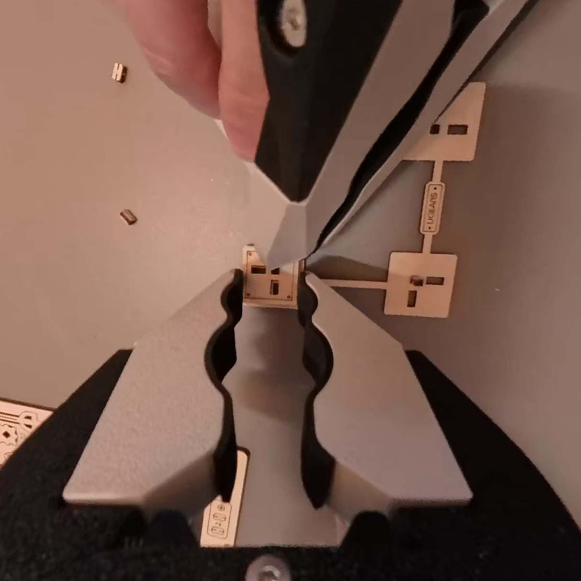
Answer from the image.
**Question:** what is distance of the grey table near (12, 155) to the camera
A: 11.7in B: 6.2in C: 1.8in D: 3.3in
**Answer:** B

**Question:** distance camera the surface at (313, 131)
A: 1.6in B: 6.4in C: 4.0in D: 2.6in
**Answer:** D

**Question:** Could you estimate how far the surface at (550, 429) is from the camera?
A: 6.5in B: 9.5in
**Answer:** A

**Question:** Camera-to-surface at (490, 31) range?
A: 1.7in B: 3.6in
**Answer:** B

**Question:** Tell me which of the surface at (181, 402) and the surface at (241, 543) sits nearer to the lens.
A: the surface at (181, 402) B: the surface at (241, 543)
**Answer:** A

